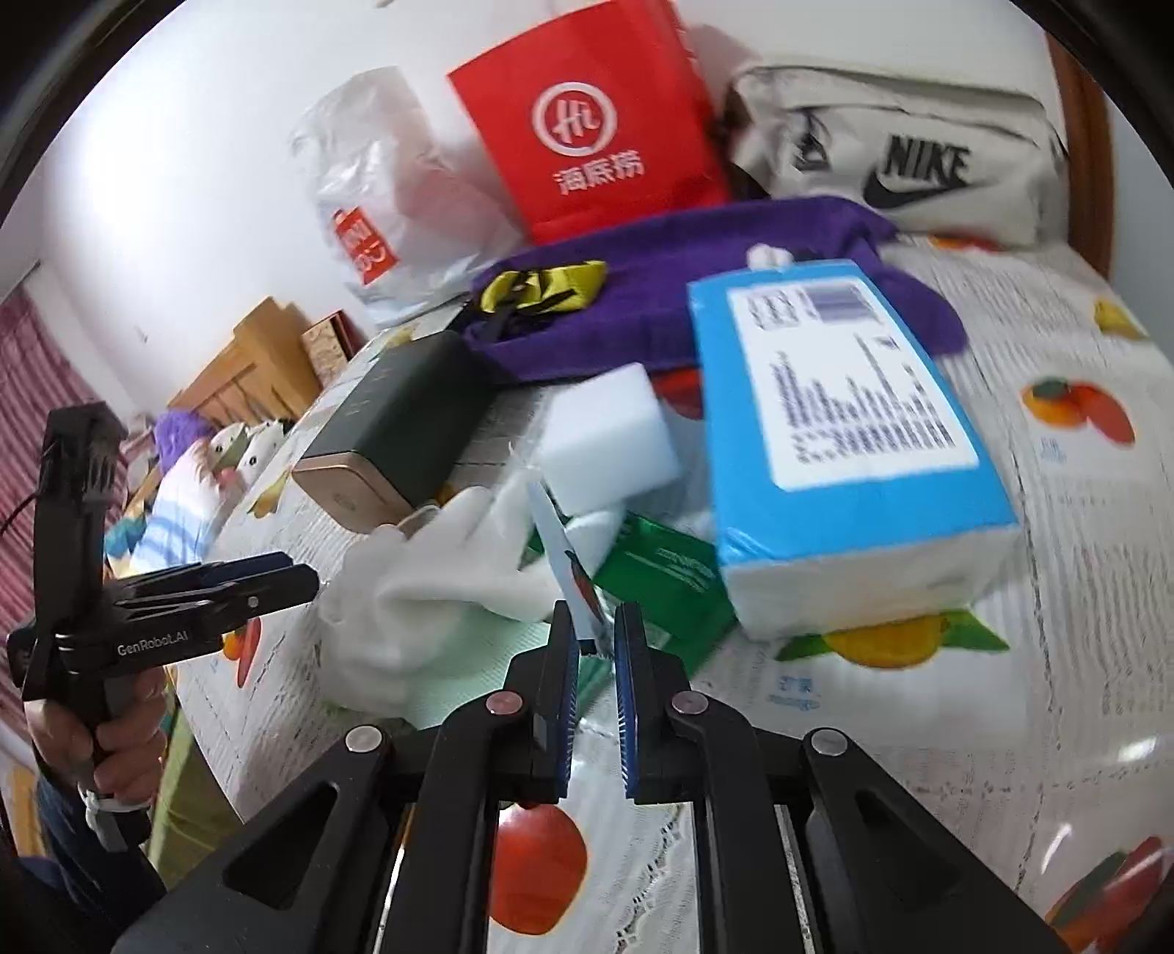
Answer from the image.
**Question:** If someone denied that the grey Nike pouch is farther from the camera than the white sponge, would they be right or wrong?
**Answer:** wrong

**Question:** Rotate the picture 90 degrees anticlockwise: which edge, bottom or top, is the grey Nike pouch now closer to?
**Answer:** top

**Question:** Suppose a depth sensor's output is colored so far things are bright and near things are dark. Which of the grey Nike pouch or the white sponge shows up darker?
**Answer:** the white sponge

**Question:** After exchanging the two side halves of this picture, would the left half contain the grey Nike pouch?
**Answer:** yes

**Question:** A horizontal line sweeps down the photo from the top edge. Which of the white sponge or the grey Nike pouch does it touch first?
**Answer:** the grey Nike pouch

